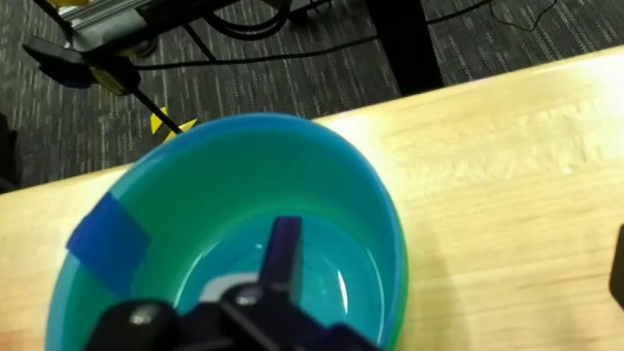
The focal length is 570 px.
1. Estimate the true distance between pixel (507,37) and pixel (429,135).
~127.8 cm
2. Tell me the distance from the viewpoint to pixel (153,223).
~22.9 cm
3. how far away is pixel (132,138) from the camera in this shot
~170.5 cm
